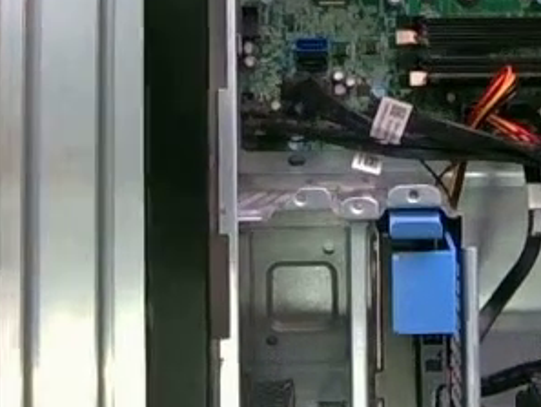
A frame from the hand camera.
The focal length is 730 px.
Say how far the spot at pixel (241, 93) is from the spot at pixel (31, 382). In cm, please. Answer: 19.1 cm
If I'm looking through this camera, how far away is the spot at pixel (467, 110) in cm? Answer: 35.4 cm
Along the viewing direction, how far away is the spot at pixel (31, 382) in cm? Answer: 41.5 cm
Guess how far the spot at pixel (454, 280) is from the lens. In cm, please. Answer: 23.3 cm
